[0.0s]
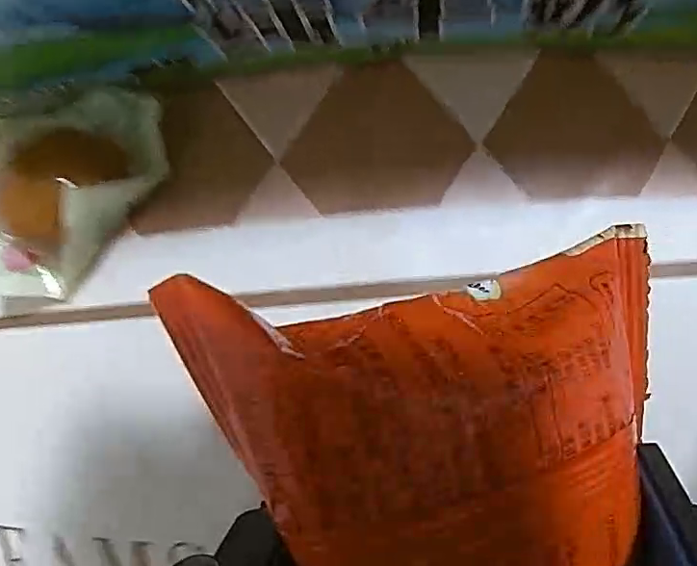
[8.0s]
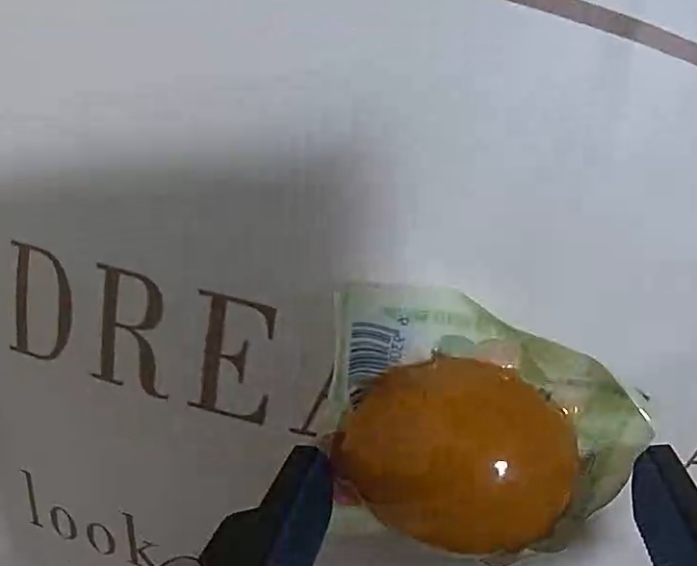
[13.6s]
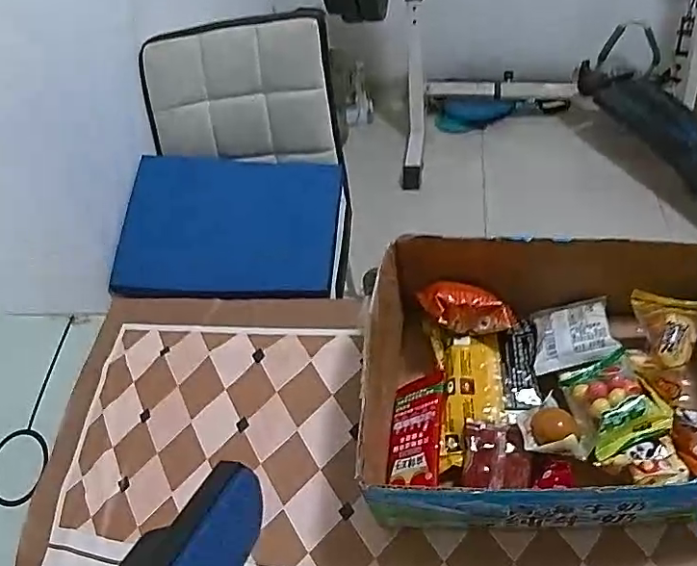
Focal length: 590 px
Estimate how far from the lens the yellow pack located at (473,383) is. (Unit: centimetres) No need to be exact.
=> 52 centimeters
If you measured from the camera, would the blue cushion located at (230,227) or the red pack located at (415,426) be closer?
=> the red pack
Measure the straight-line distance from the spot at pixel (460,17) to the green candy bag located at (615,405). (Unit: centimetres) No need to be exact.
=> 188 centimeters
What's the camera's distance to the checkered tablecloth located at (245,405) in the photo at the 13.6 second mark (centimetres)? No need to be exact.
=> 60 centimeters
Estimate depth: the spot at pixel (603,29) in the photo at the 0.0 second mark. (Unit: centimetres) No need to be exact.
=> 14 centimeters
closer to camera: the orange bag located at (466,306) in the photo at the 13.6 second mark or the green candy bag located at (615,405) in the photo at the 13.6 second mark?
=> the green candy bag
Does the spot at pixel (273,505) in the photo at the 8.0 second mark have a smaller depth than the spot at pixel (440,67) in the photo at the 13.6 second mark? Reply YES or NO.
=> YES
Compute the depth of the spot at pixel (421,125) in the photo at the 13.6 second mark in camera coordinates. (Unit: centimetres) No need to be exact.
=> 208 centimeters
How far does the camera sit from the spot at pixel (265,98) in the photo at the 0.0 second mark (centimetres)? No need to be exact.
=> 17 centimeters
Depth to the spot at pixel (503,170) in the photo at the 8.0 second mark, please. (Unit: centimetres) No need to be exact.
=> 10 centimeters
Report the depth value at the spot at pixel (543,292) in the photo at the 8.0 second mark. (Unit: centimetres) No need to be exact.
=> 11 centimeters
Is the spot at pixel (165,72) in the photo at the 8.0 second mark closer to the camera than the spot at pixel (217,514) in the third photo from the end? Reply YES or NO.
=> YES
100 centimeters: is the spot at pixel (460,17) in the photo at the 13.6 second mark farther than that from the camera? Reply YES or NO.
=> YES
